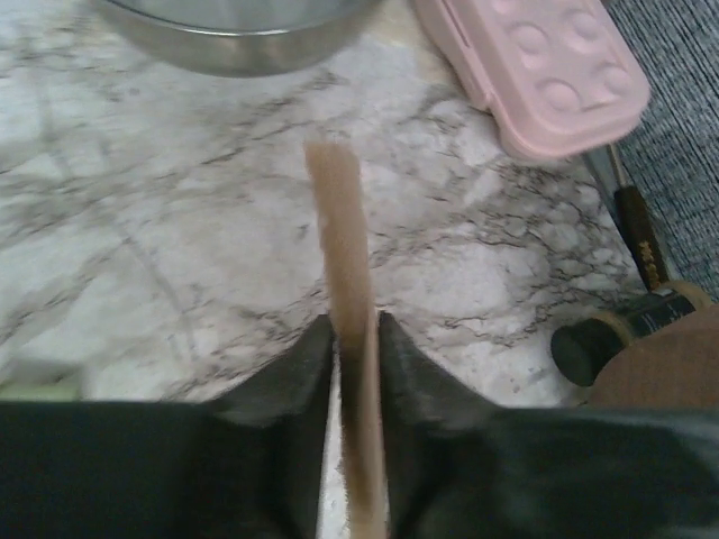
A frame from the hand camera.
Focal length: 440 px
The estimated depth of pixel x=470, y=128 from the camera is 35.3 cm.
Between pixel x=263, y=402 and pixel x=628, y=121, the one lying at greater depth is pixel x=628, y=121.
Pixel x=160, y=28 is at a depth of 25.1 cm.
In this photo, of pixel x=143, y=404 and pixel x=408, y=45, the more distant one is pixel x=408, y=45.
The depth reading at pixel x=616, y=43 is 31.5 cm.
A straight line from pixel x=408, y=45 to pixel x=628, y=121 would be 18.1 cm long.
